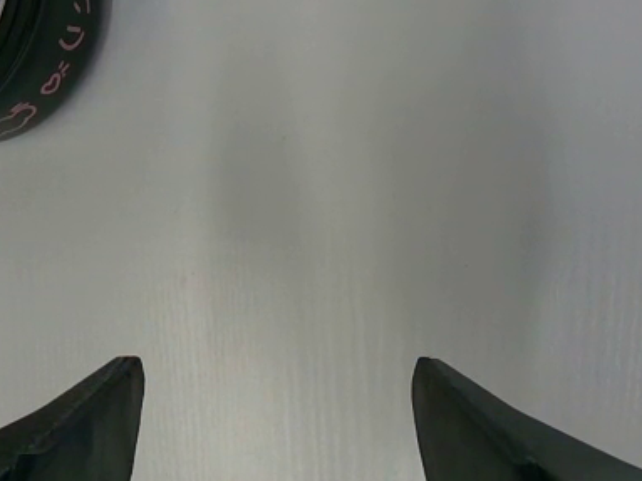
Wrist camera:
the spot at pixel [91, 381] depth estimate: 4.9 in
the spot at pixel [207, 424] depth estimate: 10.5 in
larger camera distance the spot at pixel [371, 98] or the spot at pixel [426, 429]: the spot at pixel [371, 98]
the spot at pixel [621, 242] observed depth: 9.4 in
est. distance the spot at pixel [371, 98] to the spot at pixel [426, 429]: 5.8 in
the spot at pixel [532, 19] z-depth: 9.5 in
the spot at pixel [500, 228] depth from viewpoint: 9.6 in
